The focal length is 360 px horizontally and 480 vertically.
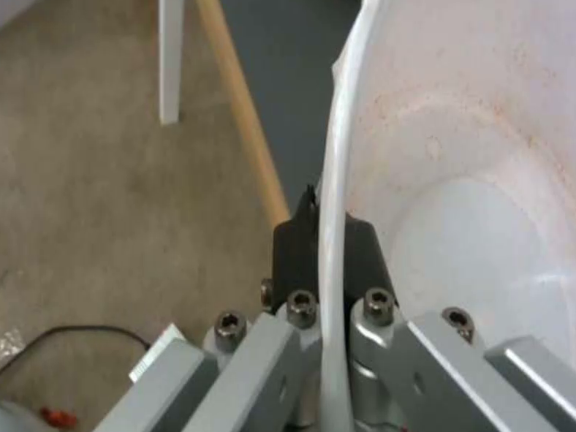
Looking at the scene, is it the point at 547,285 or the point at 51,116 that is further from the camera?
the point at 51,116

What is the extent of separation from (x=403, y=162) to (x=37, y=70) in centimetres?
117.2

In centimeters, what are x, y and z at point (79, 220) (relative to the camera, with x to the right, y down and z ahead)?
(-53.4, 0.8, 89.8)

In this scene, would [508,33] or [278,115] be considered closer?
[508,33]

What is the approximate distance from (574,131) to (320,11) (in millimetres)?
228

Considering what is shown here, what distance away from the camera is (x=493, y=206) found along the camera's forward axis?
0.182 metres

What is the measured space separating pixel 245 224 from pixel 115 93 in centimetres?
48.4

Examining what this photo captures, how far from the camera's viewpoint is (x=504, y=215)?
18.2 centimetres

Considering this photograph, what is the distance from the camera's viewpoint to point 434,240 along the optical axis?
0.177 meters

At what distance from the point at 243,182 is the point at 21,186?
0.571 meters

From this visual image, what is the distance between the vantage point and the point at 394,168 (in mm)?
173

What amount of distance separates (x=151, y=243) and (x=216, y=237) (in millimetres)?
166

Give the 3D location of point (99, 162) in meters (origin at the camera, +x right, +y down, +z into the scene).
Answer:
(-0.514, -0.109, 0.957)

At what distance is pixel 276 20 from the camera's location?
323 millimetres

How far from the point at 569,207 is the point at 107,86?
44.22 inches

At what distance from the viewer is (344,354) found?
9.7 cm

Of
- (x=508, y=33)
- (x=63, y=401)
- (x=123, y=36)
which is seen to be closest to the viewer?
(x=508, y=33)

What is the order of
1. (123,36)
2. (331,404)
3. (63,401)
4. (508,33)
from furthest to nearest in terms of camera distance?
(123,36), (63,401), (508,33), (331,404)

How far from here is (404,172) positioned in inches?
6.87

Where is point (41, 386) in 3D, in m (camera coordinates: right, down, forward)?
(-0.541, 0.280, 0.768)

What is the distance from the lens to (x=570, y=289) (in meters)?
0.179

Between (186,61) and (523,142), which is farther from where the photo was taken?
(186,61)

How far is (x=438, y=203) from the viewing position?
0.586 feet
